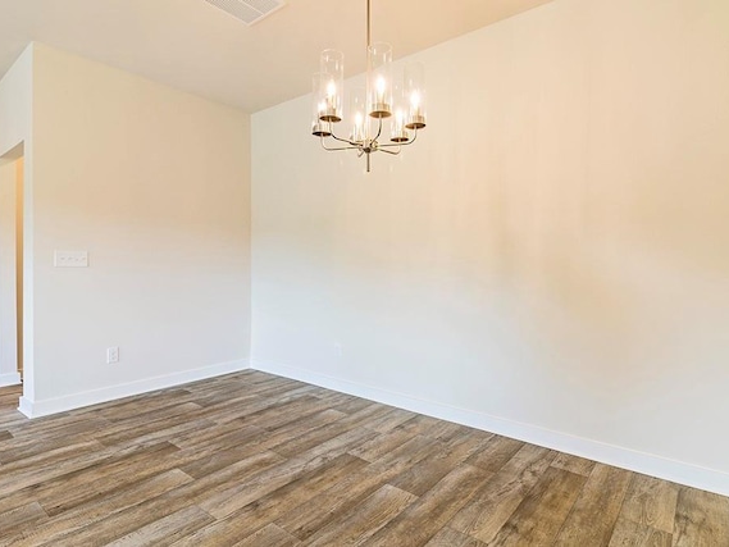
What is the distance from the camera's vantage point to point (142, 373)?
150 inches

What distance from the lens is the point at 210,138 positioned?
169 inches

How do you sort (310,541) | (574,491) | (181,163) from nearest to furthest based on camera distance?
(310,541)
(574,491)
(181,163)

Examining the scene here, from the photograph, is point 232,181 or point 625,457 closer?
point 625,457

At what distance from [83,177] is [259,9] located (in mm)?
1947

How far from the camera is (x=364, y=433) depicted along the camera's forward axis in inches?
115

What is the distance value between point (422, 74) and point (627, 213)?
1400 millimetres

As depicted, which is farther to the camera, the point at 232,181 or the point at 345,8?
the point at 232,181

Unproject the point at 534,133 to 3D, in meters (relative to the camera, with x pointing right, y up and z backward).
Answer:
(1.10, 0.90, -2.71)

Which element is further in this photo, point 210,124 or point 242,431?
point 210,124

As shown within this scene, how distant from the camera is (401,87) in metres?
2.17

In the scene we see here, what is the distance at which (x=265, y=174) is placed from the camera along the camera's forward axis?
4502 mm

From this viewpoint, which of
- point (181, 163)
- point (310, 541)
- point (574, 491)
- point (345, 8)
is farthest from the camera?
point (181, 163)

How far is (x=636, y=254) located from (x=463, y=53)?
71.4 inches

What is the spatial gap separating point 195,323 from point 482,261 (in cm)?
284

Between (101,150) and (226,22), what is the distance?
60.8 inches

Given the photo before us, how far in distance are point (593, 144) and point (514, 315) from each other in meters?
1.16

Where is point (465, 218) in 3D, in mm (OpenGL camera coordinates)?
(728, 395, -3021)

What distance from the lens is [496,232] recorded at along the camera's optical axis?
113 inches

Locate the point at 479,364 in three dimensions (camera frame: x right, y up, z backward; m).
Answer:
(0.82, -0.64, -2.97)

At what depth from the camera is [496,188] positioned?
9.42ft

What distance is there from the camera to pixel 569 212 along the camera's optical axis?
258 cm

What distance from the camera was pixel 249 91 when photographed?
402 cm
